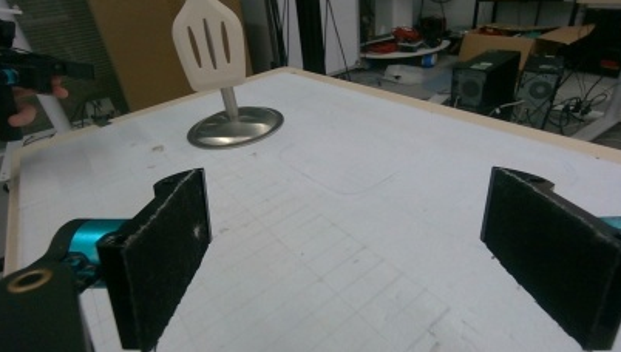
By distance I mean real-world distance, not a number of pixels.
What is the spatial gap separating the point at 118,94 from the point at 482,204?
2.671 meters

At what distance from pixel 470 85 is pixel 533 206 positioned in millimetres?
1710

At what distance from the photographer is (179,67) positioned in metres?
1.843

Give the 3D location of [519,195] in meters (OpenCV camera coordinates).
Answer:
(0.051, 0.005, 0.082)

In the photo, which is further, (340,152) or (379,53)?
(379,53)

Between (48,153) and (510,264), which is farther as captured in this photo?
(48,153)

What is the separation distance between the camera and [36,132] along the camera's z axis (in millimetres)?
2215

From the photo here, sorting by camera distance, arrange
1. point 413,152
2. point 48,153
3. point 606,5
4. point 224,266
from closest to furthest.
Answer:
point 224,266 < point 413,152 < point 48,153 < point 606,5

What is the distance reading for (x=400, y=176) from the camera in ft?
1.152

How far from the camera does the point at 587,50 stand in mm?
2024

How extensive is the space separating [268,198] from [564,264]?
0.292 m

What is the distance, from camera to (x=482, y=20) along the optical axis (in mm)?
3043

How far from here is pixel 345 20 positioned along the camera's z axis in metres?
2.424

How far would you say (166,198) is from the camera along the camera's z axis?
0.246 feet

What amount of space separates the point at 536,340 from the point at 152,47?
196.6cm

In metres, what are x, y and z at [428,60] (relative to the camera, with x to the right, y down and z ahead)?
(1.001, -0.976, 2.824)

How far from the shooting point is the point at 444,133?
0.422 metres

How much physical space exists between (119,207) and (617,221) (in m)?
0.400

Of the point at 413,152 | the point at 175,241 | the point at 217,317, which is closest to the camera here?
the point at 175,241

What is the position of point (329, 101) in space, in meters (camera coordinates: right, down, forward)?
(0.033, -0.127, 0.566)

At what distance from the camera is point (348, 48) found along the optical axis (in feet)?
8.336

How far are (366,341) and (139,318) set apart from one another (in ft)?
0.569

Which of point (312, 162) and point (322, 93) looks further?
point (322, 93)
